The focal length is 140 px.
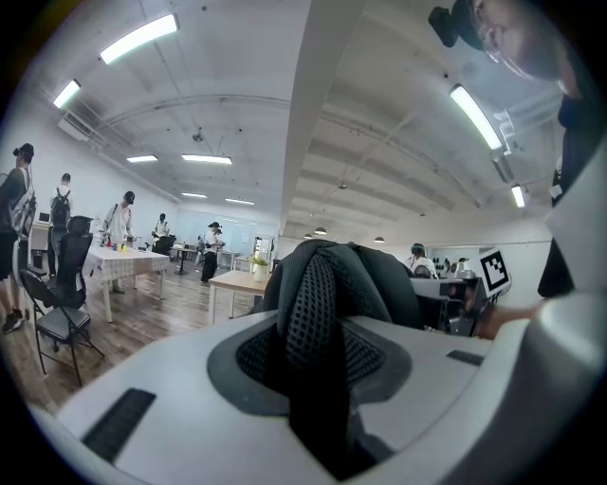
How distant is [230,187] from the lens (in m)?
5.839

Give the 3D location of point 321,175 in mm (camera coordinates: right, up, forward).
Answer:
(541, 2171, 4500)

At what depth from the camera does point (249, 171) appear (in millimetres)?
4629

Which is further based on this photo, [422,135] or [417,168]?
[417,168]

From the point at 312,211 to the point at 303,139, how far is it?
5735 mm

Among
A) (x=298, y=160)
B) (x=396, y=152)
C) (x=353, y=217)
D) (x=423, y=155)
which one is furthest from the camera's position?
(x=353, y=217)

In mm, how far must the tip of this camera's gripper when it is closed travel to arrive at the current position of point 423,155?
3557

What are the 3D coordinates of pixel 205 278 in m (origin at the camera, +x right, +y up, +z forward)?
(-2.747, -1.020, 3.403)

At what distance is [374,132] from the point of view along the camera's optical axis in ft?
6.483

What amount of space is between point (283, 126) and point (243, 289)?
3160 mm

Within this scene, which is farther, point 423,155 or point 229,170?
point 229,170

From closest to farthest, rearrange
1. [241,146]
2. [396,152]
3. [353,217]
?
1. [396,152]
2. [241,146]
3. [353,217]

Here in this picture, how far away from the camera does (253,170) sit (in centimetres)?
446.4

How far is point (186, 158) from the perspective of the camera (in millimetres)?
2409

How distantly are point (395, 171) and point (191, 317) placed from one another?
5.460m

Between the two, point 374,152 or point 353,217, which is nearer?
point 374,152

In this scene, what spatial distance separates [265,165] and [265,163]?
11.3 cm

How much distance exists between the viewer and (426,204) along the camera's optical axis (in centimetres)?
476.1

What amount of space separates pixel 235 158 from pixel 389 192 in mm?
5416

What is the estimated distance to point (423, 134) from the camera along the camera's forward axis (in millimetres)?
1715

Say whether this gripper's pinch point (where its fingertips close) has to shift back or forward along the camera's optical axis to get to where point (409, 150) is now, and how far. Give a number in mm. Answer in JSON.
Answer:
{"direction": "forward", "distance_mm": 1971}

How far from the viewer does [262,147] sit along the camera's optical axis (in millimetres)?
3292

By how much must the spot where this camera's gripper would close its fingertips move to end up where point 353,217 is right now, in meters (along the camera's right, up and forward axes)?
(2.358, 1.229, 6.774)

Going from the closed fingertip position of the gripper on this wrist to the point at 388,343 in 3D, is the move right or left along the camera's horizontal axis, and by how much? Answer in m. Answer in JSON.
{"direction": "right", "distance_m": 0.046}

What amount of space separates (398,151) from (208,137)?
4.484 m

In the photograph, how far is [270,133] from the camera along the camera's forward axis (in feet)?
9.037

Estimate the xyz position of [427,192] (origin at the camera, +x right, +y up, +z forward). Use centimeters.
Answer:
(397.1, 158.0, 373.4)
